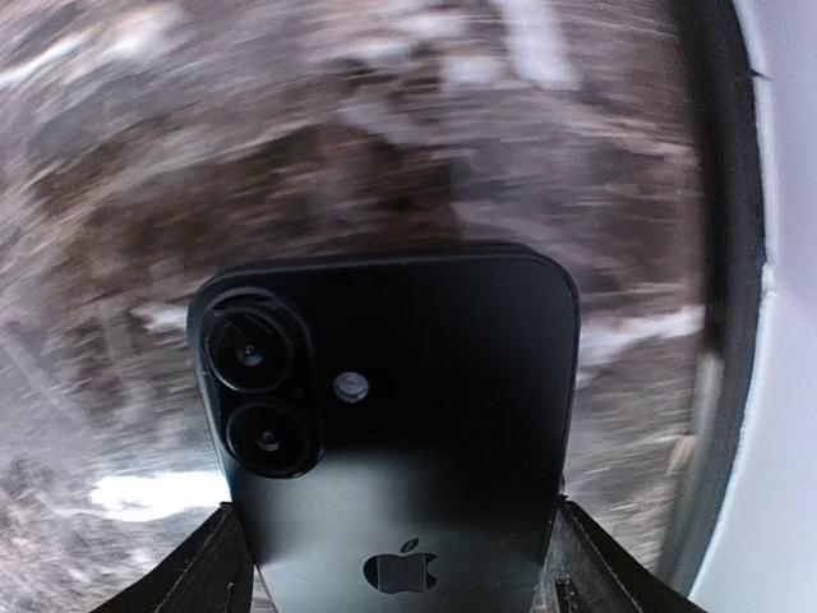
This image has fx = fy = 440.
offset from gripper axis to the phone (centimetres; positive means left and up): [0.2, 4.2]
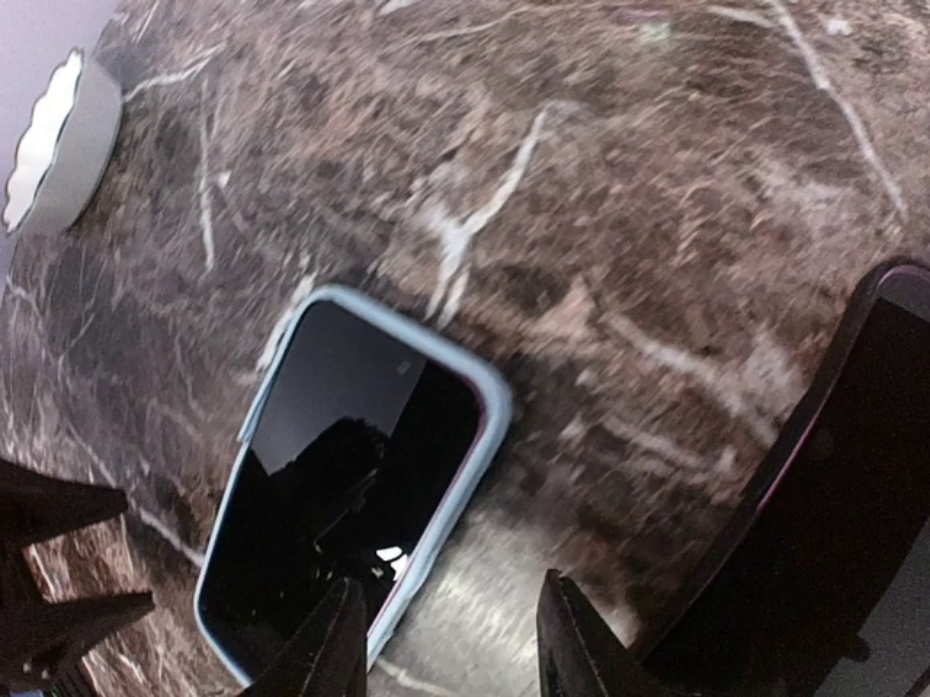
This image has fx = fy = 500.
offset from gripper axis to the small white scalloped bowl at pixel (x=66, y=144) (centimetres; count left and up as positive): [23.3, 10.4]
